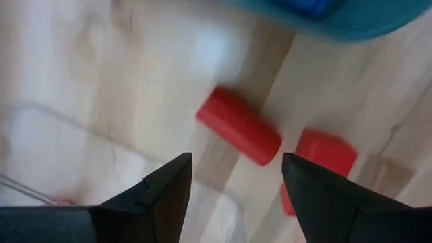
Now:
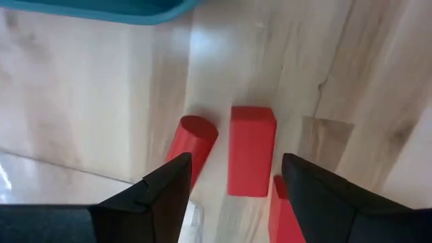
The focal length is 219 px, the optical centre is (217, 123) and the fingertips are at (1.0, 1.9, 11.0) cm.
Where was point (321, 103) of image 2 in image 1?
[391, 143]
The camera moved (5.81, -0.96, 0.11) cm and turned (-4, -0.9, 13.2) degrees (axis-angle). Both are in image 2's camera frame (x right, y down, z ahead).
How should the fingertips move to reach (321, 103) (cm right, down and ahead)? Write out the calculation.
Match in image 1: (391, 143)
Lens distortion: small
Corrected for the turn = (391, 143) rotated by (4, 0.9, -13.2) degrees = (395, 87)
Shift in x = 395 - 321 = 74 px
Pixels from centre = 395 - 217 = 178 px
Depth = (focal length * move right - pixels from centre * move ahead) / shift = (219 * 5.81 - 178 * 0.11) / 74 = (1272.39 - 19.58) / 74 = 1252.81 / 74 = 16.9 cm
Right of the camera = (x - centre x) * depth / focal length = (321 - 217) * 16.9 / 219 = 8.0 cm
Down from the camera = (y - centre y) * depth / focal length = (103 - 123) * 16.9 / 219 = -1.5 cm
From the fingertips = (right, down, depth) - fingertips = (8.0, -1.5, 16.9) - (1.0, 1.9, 11.0) = (7.0, -3.4, 5.9) cm
Is that point where the fingertips would close? no
